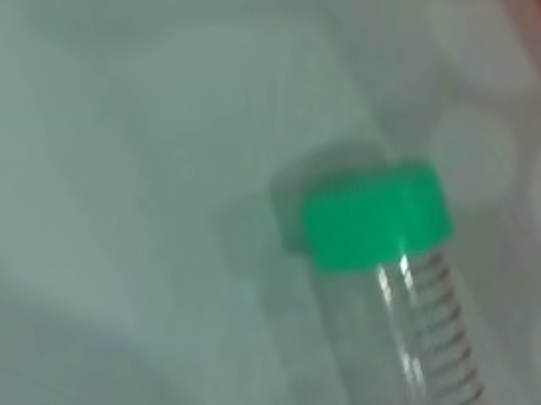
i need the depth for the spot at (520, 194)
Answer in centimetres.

Roughly 20.2cm.

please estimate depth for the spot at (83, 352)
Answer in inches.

Approximately 6.9in.

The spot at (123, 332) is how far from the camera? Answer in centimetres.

Somewhere near 17.8cm.

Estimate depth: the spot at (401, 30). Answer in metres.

Its depth is about 0.194m.

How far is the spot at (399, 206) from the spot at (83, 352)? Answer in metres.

It's about 0.051m.

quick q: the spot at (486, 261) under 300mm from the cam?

Yes

